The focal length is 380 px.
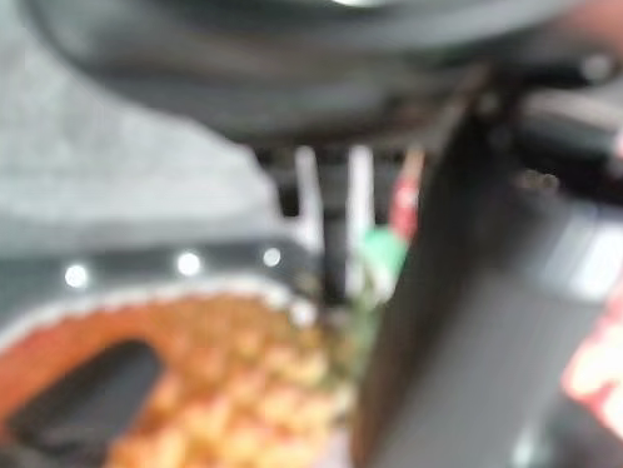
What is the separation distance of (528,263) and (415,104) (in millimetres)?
43

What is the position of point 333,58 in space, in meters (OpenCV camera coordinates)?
(0.005, -0.034, 0.077)

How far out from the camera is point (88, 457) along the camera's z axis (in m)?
0.088

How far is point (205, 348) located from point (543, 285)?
98 mm

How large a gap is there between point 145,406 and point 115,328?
0.108ft

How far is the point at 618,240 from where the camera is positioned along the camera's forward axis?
0.210 feet

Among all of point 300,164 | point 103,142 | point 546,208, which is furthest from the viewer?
point 103,142

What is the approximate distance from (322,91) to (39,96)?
1.590 feet

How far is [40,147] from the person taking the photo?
48.0cm

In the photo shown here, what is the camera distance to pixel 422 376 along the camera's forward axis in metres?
0.093

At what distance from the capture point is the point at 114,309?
13.5cm

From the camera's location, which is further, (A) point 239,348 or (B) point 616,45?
(A) point 239,348

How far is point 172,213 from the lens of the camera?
61.4 cm

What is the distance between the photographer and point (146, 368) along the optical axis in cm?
10.1

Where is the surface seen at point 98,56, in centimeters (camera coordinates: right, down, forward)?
(-4.1, -3.4, 8.4)

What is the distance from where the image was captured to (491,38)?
6.8 cm

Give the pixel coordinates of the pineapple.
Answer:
[195, 424]

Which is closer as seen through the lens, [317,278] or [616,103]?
[616,103]
